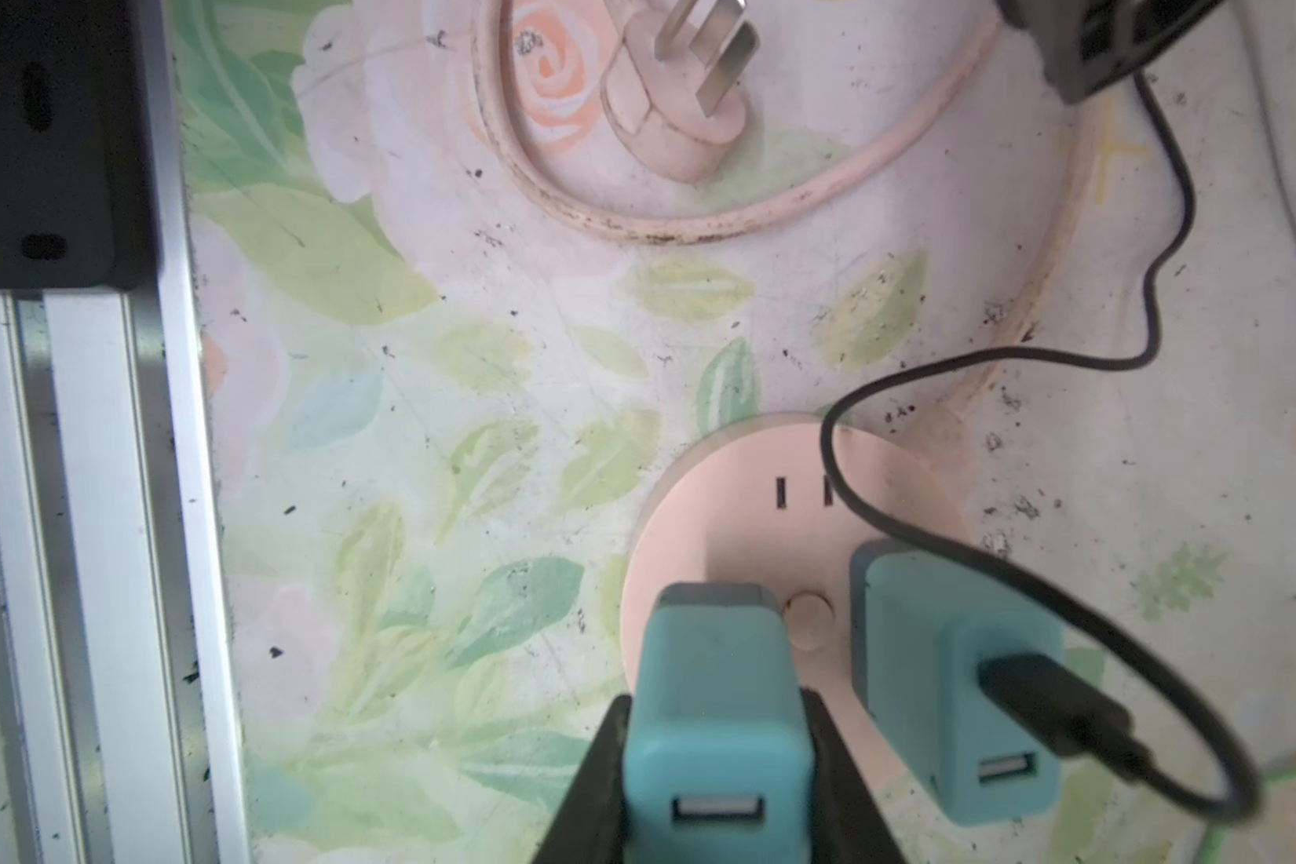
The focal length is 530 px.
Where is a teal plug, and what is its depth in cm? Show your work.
Location: (718, 757)
Edges: (628, 723), (806, 723)
Size in the image = 806 - 628 = 178 px
Physical size: about 2.5 cm
Depth = focal length * physical size / size in the image = 530 * 2.5 / 178 = 7.4 cm
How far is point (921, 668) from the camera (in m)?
0.103
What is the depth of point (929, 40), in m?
0.160
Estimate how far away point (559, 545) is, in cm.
16.3
